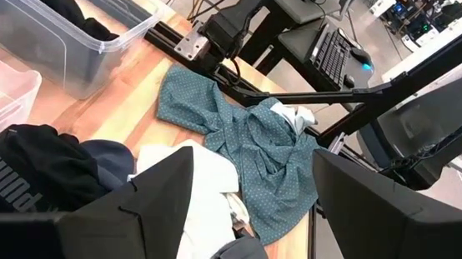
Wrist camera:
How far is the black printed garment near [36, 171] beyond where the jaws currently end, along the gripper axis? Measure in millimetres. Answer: I'd say 159 millimetres.
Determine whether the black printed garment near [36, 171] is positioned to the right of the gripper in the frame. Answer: No
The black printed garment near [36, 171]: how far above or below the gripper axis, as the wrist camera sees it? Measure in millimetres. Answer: 107 millimetres down in the wrist view.
